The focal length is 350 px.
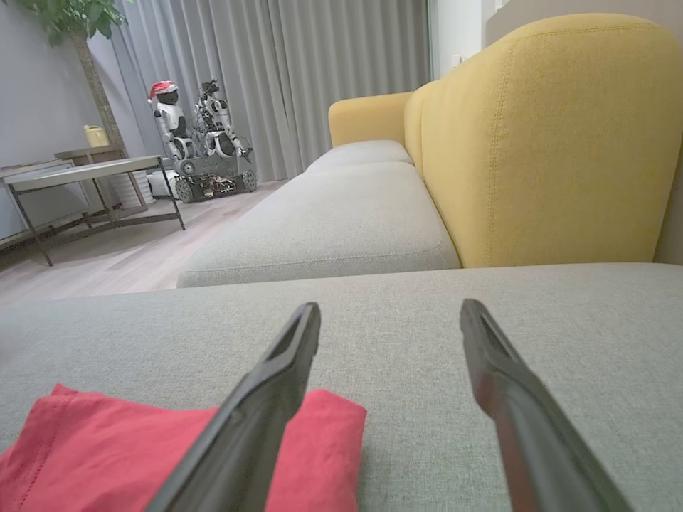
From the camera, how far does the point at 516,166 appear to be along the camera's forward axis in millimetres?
504

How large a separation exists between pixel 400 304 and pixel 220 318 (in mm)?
197

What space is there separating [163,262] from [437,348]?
1.848m

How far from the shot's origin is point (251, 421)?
7.0cm

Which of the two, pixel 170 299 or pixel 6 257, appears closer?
pixel 170 299

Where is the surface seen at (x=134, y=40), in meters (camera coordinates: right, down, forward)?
(-1.969, -2.061, 3.707)

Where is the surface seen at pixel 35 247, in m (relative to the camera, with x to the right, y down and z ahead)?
(-2.063, -0.055, 2.586)

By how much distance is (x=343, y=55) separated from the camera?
347.0 cm

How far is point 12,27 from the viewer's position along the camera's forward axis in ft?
8.811

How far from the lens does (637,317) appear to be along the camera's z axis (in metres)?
0.285

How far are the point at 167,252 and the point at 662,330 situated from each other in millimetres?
2107

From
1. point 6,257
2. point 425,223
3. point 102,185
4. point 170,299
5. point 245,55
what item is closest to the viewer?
point 170,299

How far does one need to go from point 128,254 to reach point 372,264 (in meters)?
1.883

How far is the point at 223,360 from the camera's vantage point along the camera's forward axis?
0.317m

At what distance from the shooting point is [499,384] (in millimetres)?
73

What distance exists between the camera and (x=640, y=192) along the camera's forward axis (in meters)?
0.484

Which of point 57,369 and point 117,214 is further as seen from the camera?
point 117,214

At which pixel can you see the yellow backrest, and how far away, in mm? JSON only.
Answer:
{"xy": [548, 134], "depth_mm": 477}
